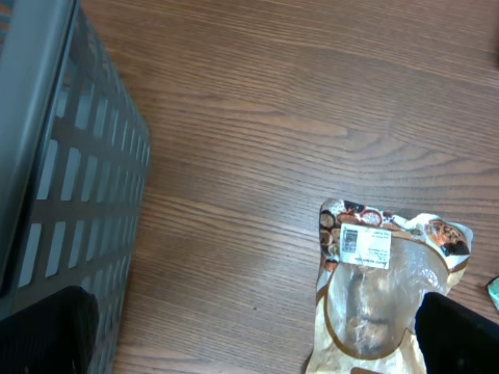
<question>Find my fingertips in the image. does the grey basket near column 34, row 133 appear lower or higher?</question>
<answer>higher</answer>
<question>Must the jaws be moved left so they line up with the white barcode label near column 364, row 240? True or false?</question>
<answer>false</answer>
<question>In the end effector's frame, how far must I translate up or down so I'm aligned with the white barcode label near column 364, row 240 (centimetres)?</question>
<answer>12.4 centimetres down</answer>
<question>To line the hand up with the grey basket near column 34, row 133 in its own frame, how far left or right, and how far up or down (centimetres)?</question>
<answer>6.9 centimetres left, then 4.1 centimetres up</answer>
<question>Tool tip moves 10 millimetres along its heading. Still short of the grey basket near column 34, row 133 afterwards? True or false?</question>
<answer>true</answer>
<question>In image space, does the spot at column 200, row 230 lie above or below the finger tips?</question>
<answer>above</answer>
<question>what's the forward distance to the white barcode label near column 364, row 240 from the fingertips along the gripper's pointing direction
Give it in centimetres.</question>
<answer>21.1 centimetres</answer>
